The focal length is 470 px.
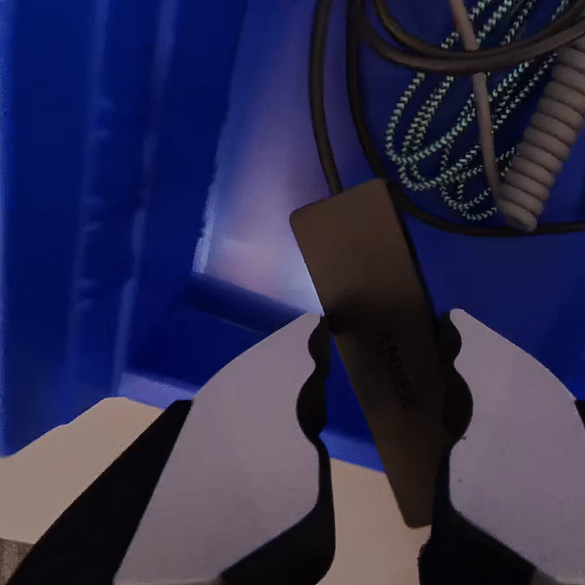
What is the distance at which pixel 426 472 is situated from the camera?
135mm

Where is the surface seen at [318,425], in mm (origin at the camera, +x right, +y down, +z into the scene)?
(7, 30, 102)

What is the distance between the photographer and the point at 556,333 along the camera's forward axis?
0.652 feet

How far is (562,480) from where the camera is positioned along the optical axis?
0.065 m

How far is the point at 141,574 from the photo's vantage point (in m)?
0.064

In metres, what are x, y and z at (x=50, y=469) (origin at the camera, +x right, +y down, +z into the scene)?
(-0.127, 0.101, 0.283)

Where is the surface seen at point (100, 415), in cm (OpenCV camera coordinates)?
(-9.4, 6.7, 26.2)

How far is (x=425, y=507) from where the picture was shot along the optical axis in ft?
0.444

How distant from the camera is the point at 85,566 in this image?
6.6cm

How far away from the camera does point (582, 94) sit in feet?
0.466

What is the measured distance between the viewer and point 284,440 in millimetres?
82

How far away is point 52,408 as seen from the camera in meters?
0.153
